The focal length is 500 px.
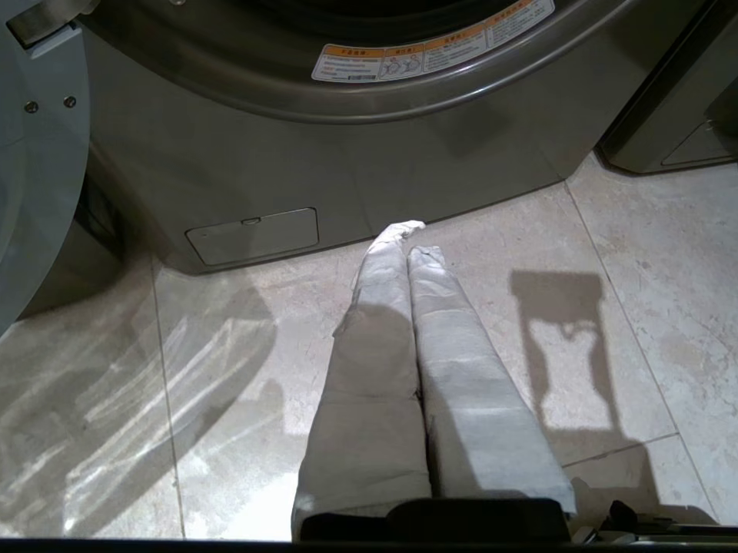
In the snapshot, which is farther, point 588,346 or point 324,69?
point 588,346

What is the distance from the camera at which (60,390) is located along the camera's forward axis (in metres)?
0.646

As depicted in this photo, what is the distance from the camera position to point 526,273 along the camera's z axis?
71.9cm

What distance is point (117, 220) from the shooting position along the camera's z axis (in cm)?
71.7

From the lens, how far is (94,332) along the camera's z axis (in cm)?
68.1

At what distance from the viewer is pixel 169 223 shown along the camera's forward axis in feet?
1.901

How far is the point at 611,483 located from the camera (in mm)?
623

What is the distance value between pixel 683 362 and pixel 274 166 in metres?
0.622

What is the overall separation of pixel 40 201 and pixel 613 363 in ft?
2.238

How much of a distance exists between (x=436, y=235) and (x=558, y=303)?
0.653 feet

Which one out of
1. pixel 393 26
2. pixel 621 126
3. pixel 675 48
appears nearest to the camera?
pixel 393 26

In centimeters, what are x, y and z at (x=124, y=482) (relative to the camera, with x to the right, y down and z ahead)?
(-30.4, 25.6, 60.8)

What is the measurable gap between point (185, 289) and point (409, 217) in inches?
13.33

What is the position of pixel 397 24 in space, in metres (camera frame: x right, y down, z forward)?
(0.025, -0.228, 0.456)

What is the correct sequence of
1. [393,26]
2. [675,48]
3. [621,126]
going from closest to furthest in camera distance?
[393,26]
[675,48]
[621,126]

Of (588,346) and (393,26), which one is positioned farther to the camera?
(588,346)

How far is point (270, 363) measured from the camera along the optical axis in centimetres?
68.3

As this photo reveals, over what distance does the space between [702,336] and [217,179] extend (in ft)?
2.324

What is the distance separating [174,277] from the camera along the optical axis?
724 millimetres

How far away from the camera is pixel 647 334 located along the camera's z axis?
72.0 centimetres

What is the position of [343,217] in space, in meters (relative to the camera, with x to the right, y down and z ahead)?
(-0.036, -0.078, 0.669)

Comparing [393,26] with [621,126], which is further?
[621,126]

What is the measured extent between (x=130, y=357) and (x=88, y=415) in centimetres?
8.8
